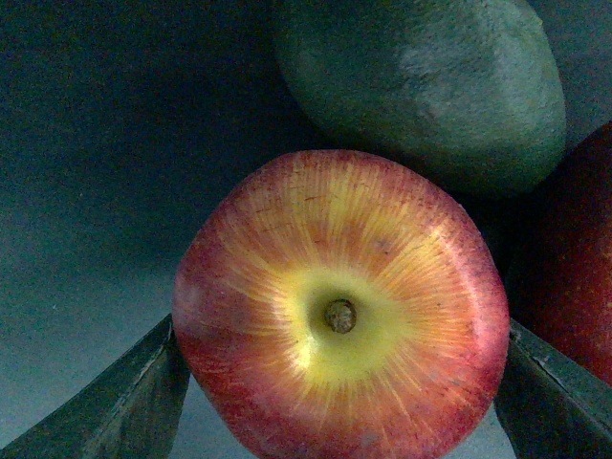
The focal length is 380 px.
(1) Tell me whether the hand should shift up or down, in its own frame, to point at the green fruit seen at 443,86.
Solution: up
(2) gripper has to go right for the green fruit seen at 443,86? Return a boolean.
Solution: true
